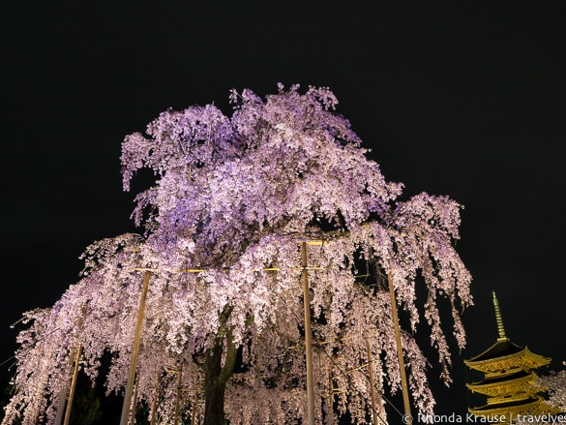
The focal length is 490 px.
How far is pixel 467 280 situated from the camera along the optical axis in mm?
10440

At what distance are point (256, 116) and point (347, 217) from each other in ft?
10.5

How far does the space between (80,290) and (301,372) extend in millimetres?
6844

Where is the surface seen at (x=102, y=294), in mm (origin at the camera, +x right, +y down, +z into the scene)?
(-4085, 1859, 11251)

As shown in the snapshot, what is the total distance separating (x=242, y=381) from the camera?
15156 mm

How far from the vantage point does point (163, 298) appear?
10.8m

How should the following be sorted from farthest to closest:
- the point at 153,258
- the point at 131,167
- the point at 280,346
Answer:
the point at 280,346
the point at 131,167
the point at 153,258

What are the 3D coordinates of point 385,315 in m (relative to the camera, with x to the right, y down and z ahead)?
(2.77, 2.77, 13.09)

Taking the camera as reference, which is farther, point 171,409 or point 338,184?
point 171,409

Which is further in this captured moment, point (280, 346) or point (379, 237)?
point (280, 346)

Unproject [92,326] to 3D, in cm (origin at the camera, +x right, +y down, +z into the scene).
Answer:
(-441, 265, 1155)

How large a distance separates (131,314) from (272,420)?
631cm

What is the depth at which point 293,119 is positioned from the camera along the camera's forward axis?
1074cm

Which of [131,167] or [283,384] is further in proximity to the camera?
[283,384]

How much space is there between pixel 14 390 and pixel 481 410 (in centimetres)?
3125

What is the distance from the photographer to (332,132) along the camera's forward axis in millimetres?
11104

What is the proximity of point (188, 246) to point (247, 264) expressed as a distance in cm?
121

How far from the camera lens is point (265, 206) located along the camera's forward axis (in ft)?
33.6

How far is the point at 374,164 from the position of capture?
10862 millimetres

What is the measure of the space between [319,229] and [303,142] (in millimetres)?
1903

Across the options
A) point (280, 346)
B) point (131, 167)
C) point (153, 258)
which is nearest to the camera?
point (153, 258)

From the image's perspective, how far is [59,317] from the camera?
11478 mm

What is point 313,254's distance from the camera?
11.9m
